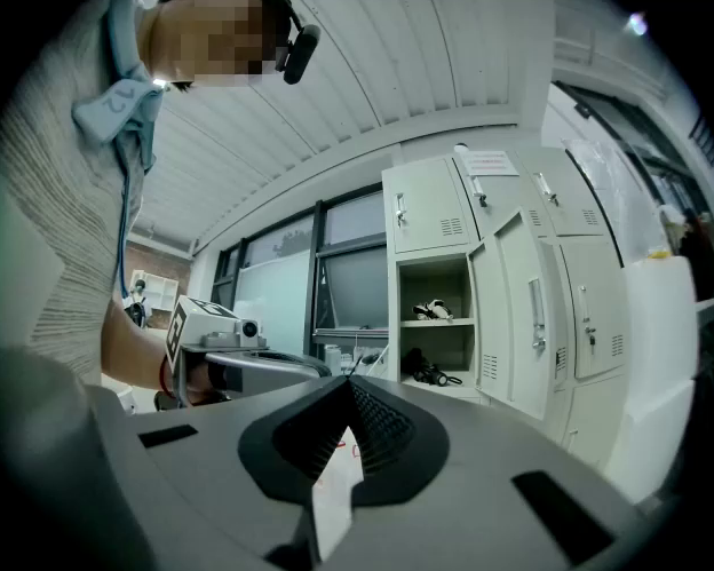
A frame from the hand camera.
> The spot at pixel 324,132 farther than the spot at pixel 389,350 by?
I'd say 0.92 m.
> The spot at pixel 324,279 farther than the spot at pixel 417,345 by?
I'd say 0.96 m.
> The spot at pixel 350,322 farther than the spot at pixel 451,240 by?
I'd say 1.02 m.
